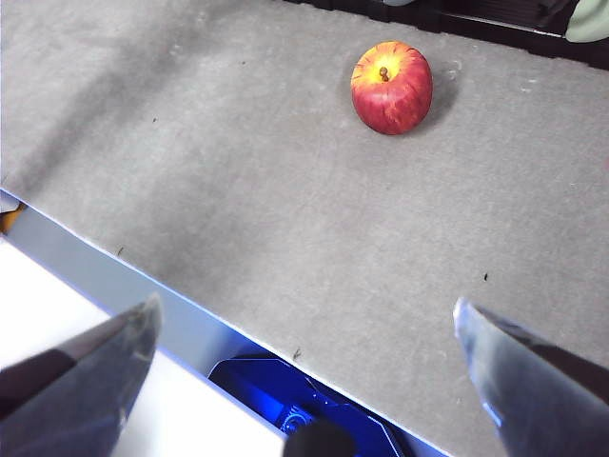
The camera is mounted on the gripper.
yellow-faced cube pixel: Not in frame
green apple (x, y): No green apple in view
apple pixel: [392, 87]
